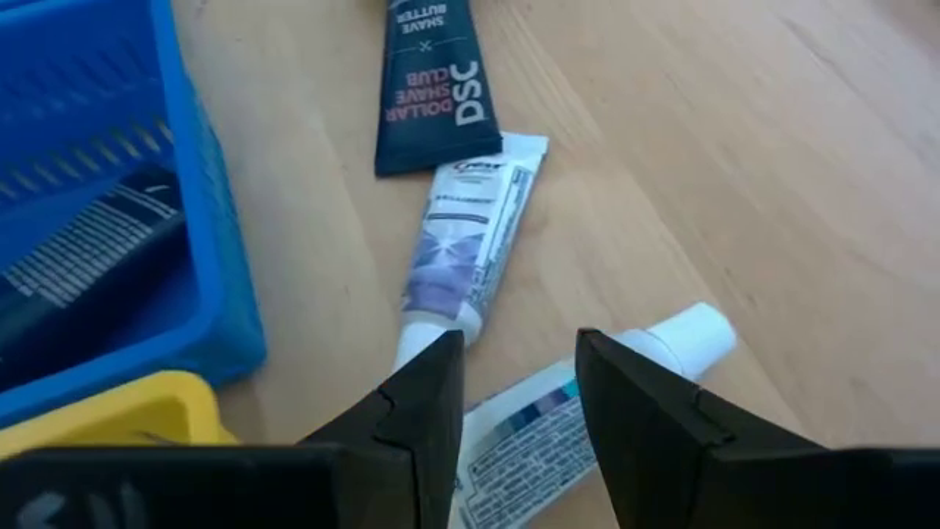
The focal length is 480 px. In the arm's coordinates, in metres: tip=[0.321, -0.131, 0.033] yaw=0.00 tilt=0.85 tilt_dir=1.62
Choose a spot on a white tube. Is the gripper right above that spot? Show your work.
White tube: at (529, 432)
Where the gripper would land: (514, 382)
Error right in the picture ≈ 0.003 m
Error up in the picture ≈ -0.016 m
Picture right, in the arm's axes = (cos(yaw), sin(yaw)) = (cos(0.00), sin(0.00)) = (1.000, 0.000)
Picture up, in the arm's axes = (-sin(yaw), cos(yaw)) = (0.000, 1.000)
Move = error right × picture right + error up × picture up = 0.003 × (1.000, 0.000) + (-0.016) × (0.000, 1.000) = (0.003, -0.016) m
Target = tip + move = (0.321, -0.131) + (0.003, -0.016) = (0.324, -0.147) m
Length of the move = √(0.003² + (-0.016)²) = 0.016 m
Lined up (within 0.02 m)? 0.016 < 0.02, so yes
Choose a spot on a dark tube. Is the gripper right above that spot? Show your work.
Dark tube: at (428, 74)
Where the gripper would land: (514, 382)
Error right in the picture ≈ -0.027 m
Error up in the picture ≈ 0.105 m
Picture right, in the arm's axes = (cos(yaw), sin(yaw)) = (cos(0.00), sin(0.00)) = (1.000, 0.000)
Picture up, in the arm's axes = (-sin(yaw), cos(yaw)) = (0.000, 1.000)
Move = error right × picture right + error up × picture up = -0.027 × (1.000, 0.000) + 0.105 × (0.000, 1.000) = (-0.027, 0.105) m
Target = tip + move = (0.321, -0.131) + (-0.027, 0.105) = (0.294, -0.026) m
Length of the move = √((-0.027)² + 0.105²) = 0.108 m
Lined up (within 0.02 m)? 0.108 ≥ 0.02, so no
